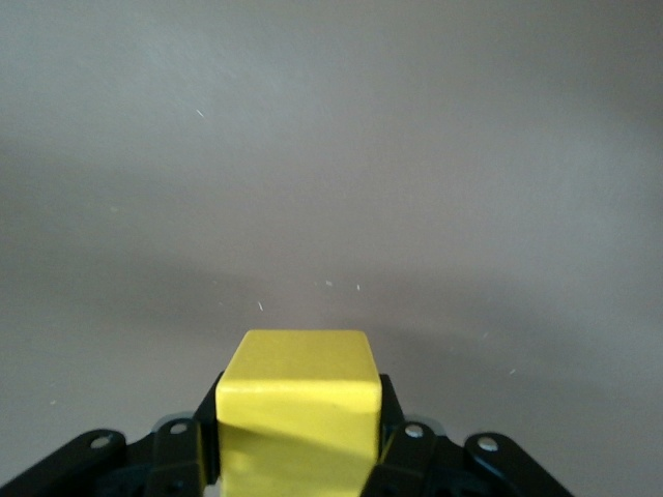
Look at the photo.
What's the z-distance of the point at (204, 111) from the camera in millimeters? Answer: 275
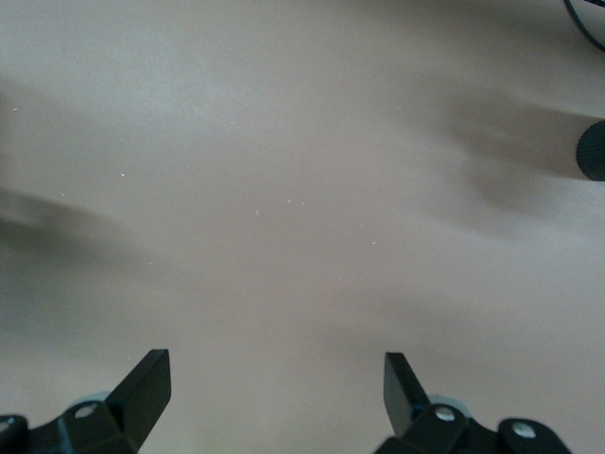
What's the z-distance of the point at (96, 225) from the camera in millimeters? Answer: 584
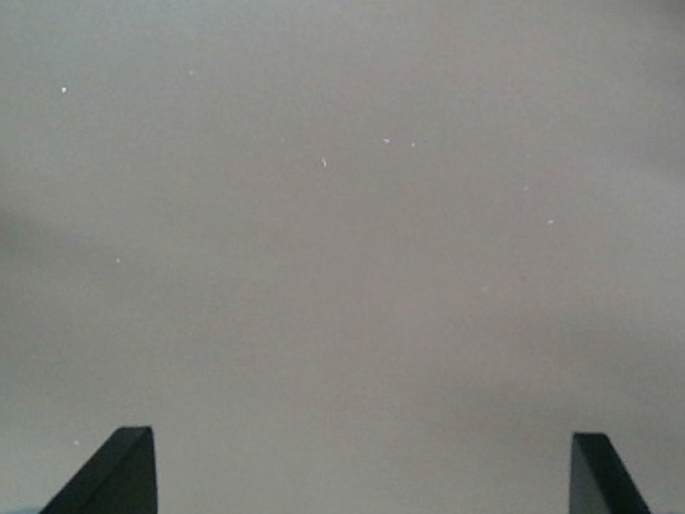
What's the z-distance of the point at (641, 481) from the camera in millimeters? Answer: 617
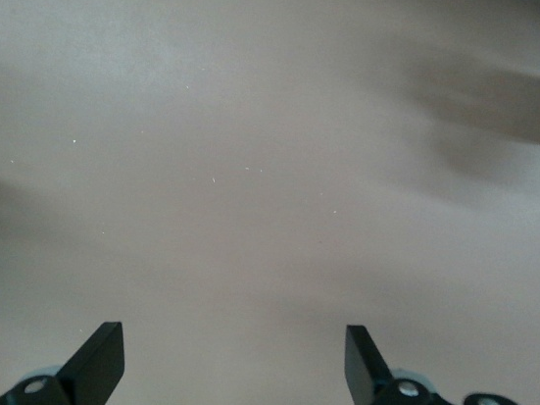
What's the z-distance of the point at (351, 91) from the camera in millimeters? Answer: 558
